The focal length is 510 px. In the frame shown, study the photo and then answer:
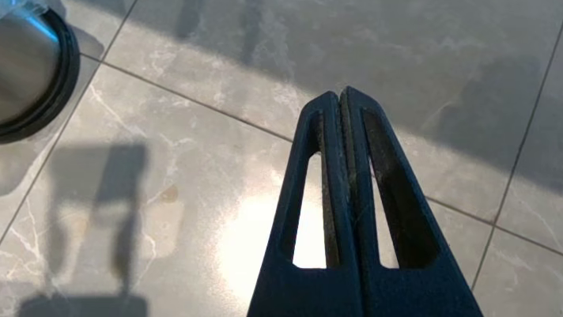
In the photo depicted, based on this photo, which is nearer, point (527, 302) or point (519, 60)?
point (527, 302)

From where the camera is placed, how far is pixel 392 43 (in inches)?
27.69

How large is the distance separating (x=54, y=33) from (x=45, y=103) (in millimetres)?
102

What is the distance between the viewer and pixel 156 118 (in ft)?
2.354

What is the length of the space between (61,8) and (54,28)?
0.189ft

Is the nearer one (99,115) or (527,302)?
(527,302)

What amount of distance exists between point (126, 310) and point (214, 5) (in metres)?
0.439

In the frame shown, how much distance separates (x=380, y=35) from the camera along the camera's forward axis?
708 millimetres

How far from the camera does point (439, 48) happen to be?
0.694 metres

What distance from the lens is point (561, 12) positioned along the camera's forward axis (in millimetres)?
685

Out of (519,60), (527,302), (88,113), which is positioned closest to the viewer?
(527,302)

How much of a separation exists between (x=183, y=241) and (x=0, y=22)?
0.345m

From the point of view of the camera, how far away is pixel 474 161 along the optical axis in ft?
2.153

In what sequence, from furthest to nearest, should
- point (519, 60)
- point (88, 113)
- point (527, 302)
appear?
point (88, 113), point (519, 60), point (527, 302)

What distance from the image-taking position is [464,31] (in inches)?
27.36

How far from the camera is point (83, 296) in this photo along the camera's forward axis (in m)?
0.679

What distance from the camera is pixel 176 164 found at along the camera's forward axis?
0.701m

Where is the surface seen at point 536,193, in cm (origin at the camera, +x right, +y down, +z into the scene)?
(32.6, 4.5, 63.9)

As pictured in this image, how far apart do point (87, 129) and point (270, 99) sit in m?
0.264

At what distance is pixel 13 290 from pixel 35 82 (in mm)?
278

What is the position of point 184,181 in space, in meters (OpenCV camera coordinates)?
(-0.132, 0.031, 0.696)

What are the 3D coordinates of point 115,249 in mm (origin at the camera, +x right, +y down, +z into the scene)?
(-220, 121, 687)

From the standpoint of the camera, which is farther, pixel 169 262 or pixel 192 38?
pixel 192 38
